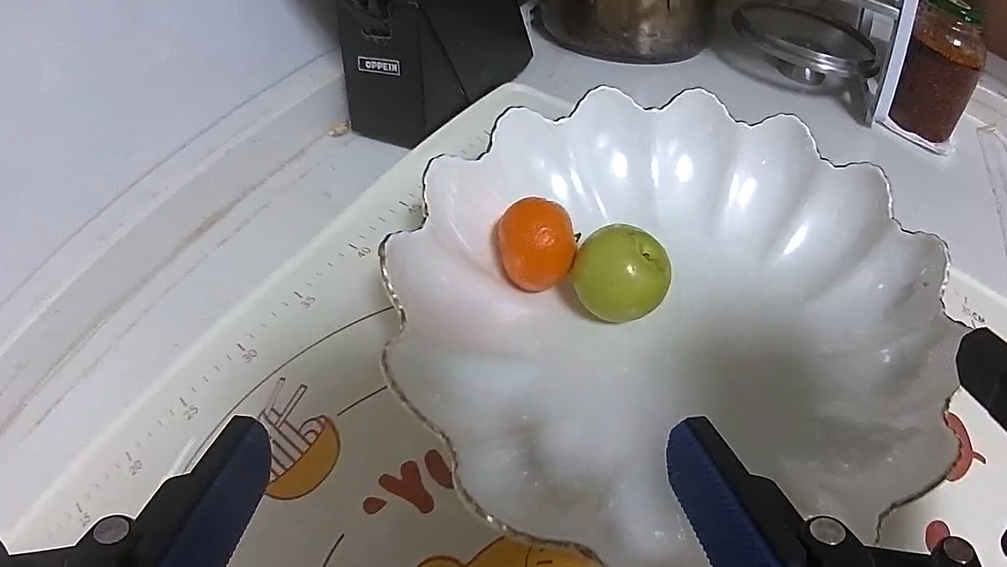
i need the depth for the green fruit at (620,276)
9.4 inches.
Let me know whether the green fruit at (620,276) exceeds 0.92 inches in width.
Yes.
Which sits closer to the camera, the white scalloped bowl at (801,326) or the black knife block at (453,39), in this frame?
The white scalloped bowl.
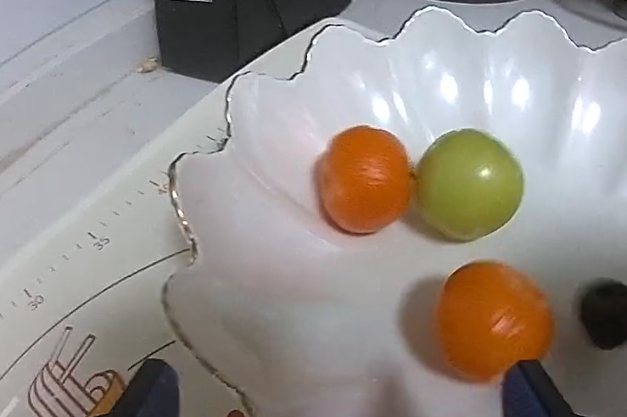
i need the depth for the green fruit at (471,183)
8.5 inches.
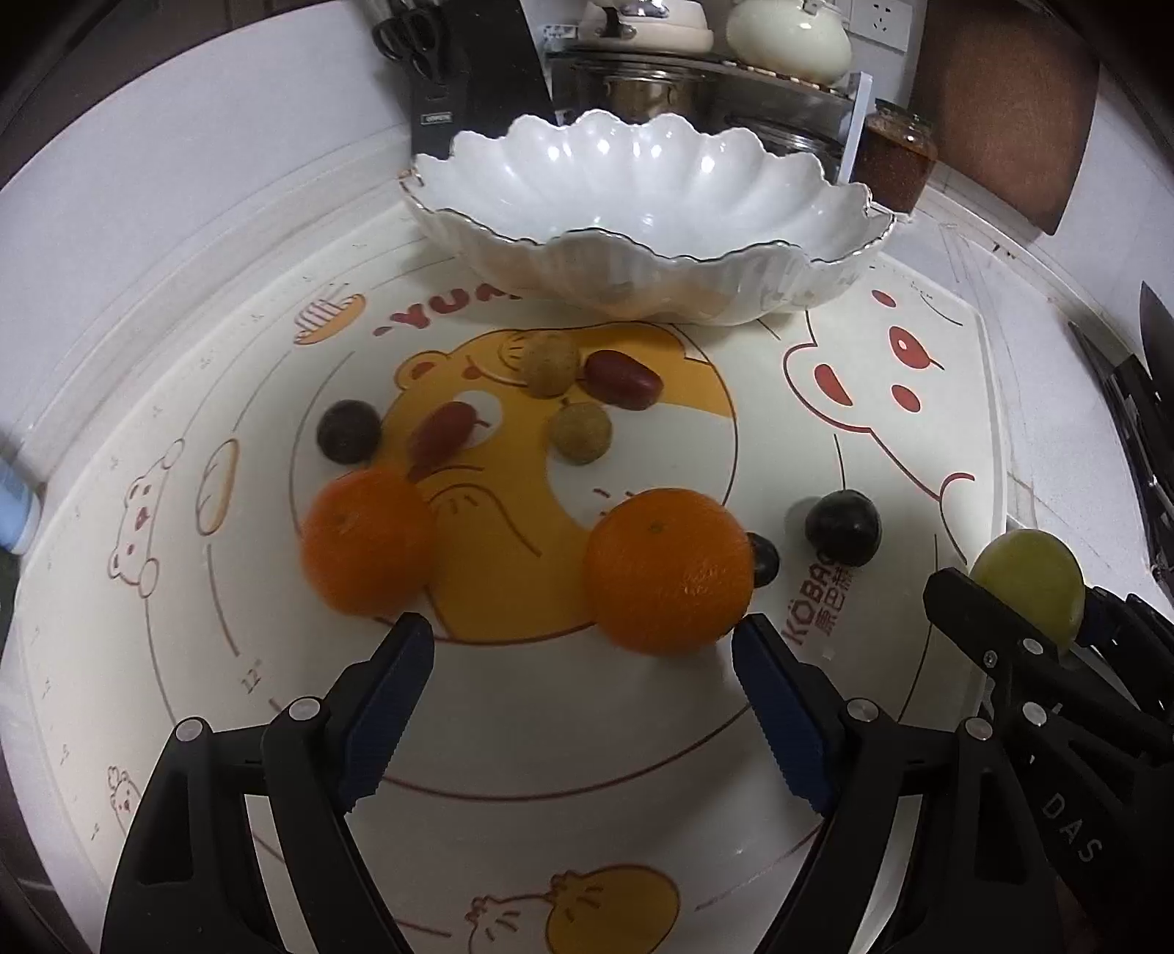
i need the depth for the smaller orange at (670,558)
4.4 inches.
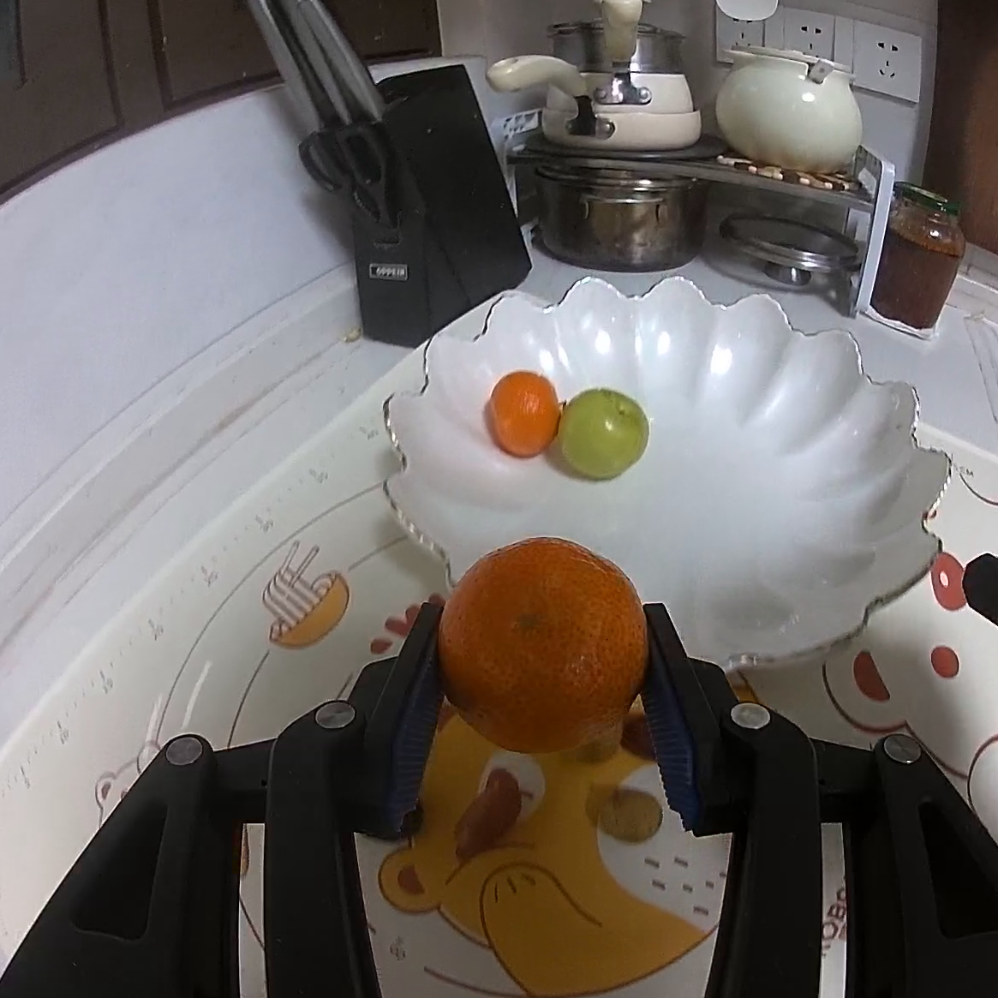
i need the depth for the scalloped white bowl at (778,498)
10.9 inches.
